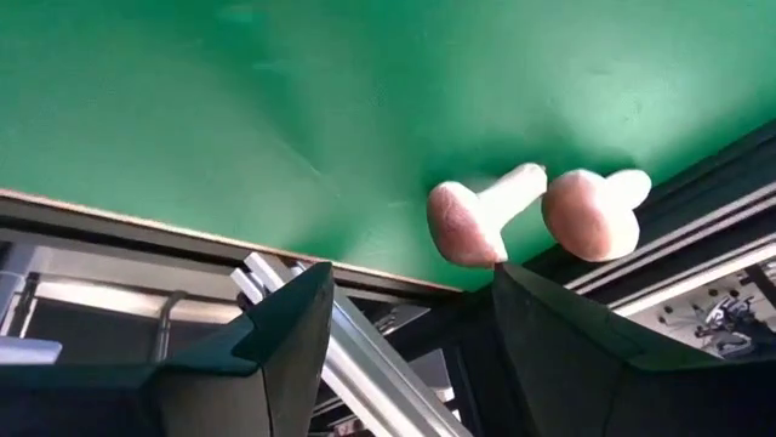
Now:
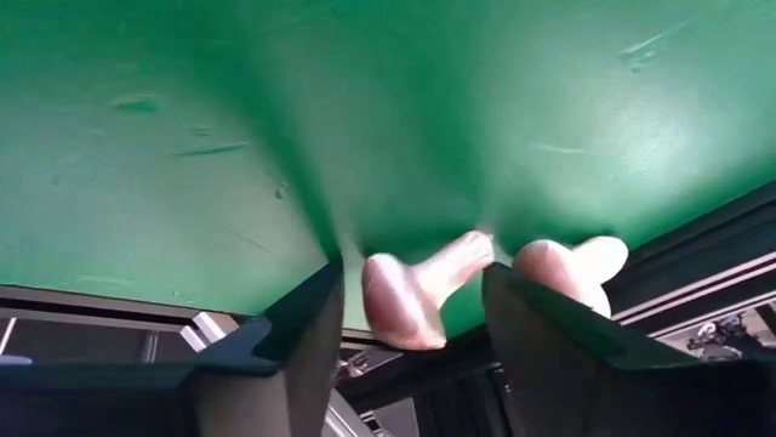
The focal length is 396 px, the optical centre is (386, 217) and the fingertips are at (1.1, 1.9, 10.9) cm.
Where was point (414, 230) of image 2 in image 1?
[464, 163]
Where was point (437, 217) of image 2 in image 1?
[485, 149]
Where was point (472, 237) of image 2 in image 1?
[529, 168]
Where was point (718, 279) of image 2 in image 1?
[731, 212]
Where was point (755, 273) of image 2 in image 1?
[762, 207]
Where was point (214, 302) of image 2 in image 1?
[269, 239]
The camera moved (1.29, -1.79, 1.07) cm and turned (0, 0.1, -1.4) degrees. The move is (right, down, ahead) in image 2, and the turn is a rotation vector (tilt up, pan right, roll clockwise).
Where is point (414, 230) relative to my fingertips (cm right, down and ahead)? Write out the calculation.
Match in image 1: (464, 163)
Lens distortion: small
Without the rotation = (464, 163) rotated by (0, -0.1, 1.4) degrees = (465, 165)
Disparity in y = 165 - 230 = -65 px
Pixels from centre = 165 - 217 = -52 px
Depth = (focal length × move down - pixels from centre × move ahead) / disparity = (396 × (-1.79) - (-52) × 1.07) / (-65) = (-708.84 - (-55.64)) / (-65) = -653.2 / (-65) = 10.0 cm
Right of the camera = (x - centre x) × depth / focal length = (414 - 386) × 10.0 / 396 = 0.7 cm
Down from the camera = (y - centre y) × depth / focal length = (230 - 217) × 10.0 / 396 = 0.3 cm
From the fingertips = (right, down, depth) - fingertips = (0.7, 0.3, 10.0) - (1.1, 1.9, 10.9) = (-0.4, -1.6, -0.9) cm
Would the fingertips close on that exact spot? maybe
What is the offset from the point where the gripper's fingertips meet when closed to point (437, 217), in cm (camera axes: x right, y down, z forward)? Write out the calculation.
Match in image 1: (485, 149)
Lens distortion: small
Without the rotation = (485, 149) rotated by (0, -0.1, 1.4) degrees = (486, 151)
Disparity in y = 151 - 217 = -66 px
Pixels from centre = 151 - 217 = -66 px
Depth = (focal length × move down - pixels from centre × move ahead) / disparity = (396 × (-1.79) - (-66) × 1.07) / (-66) = (-708.84 - (-70.62)) / (-66) = -638.22 / (-66) = 9.7 cm
Right of the camera = (x - centre x) × depth / focal length = (437 - 386) × 9.7 / 396 = 1.2 cm
Down from the camera = (y - centre y) × depth / focal length = (217 - 217) × 9.7 / 396 = 0.0 cm
From the fingertips = (right, down, depth) - fingertips = (1.2, 0.0, 9.7) - (1.1, 1.9, 10.9) = (0.1, -1.9, -1.2) cm
Would the fingertips close on that exact spot? no
